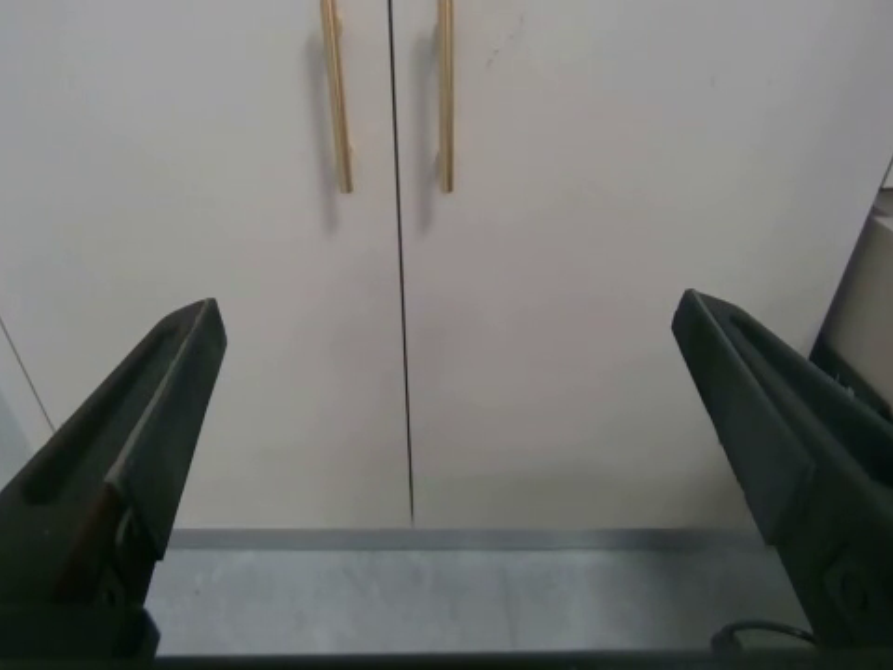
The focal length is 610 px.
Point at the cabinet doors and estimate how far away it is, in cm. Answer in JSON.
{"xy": [410, 242], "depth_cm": 51.8}
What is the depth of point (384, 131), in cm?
46.1
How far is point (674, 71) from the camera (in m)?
0.436
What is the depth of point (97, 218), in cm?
50.0
